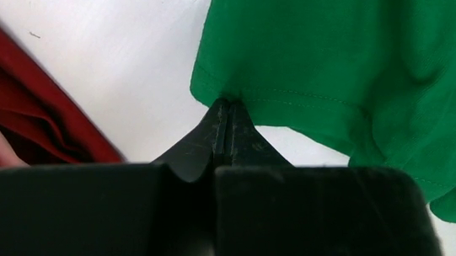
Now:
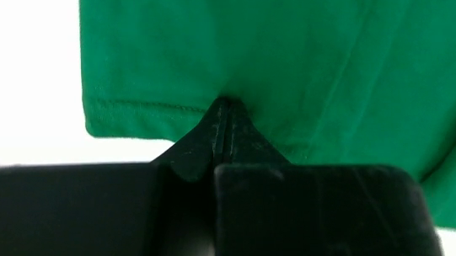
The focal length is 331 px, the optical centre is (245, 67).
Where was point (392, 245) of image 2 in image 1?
on the gripper
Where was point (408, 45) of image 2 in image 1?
out of view
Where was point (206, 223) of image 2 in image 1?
on the gripper
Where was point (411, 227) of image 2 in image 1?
on the gripper
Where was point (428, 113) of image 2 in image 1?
out of view
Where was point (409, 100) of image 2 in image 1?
out of view
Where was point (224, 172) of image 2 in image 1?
on the gripper
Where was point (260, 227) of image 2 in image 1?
on the gripper
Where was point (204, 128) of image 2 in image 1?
on the gripper
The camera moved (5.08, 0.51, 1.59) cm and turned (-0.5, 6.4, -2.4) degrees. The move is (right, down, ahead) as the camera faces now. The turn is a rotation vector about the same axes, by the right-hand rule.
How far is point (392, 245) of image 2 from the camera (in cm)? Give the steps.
In image 1: it moves with the camera, so can't triangulate
Estimated depth ≈ 2.9 cm
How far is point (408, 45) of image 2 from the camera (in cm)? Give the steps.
In image 1: out of view, so can't triangulate
Estimated depth ≈ 12.7 cm
